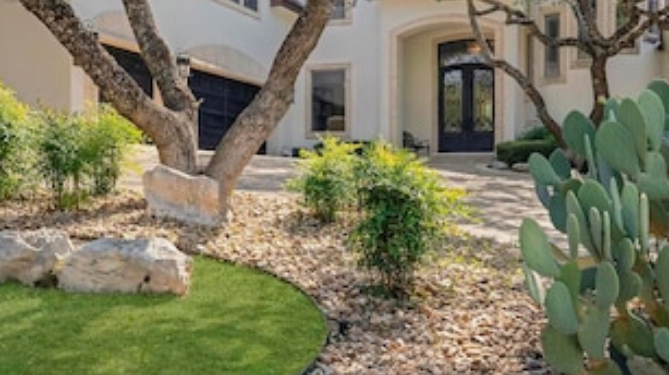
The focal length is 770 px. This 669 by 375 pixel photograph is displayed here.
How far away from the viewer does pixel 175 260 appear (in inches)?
213

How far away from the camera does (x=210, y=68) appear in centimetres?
2005

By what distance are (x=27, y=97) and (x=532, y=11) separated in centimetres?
1319

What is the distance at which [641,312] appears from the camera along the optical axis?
4.27 meters

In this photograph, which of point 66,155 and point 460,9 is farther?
point 460,9

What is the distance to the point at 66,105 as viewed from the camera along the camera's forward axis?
16398 mm

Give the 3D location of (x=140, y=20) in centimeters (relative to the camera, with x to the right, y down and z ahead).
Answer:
(-207, -179, 836)

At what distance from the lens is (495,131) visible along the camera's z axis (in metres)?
21.6

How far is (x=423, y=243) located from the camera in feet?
17.6

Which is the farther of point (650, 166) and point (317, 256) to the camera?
point (317, 256)

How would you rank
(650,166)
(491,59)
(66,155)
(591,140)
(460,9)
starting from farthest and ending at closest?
(460,9)
(491,59)
(66,155)
(591,140)
(650,166)

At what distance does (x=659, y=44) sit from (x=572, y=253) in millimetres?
19489

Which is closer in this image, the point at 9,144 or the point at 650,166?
the point at 650,166

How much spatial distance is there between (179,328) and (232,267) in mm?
1481

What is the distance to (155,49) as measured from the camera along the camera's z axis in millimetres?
8422

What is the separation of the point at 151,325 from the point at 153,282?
2.08 feet

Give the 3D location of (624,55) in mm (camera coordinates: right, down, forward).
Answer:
(7715, -3505, 20124)

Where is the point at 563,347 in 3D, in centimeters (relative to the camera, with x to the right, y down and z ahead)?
(92, 64, 304)

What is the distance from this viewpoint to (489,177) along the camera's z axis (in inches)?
613

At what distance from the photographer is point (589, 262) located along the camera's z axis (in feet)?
12.5

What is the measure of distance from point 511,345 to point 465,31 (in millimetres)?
19132

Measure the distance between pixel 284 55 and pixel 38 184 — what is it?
9.49ft

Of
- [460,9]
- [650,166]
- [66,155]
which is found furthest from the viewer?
[460,9]
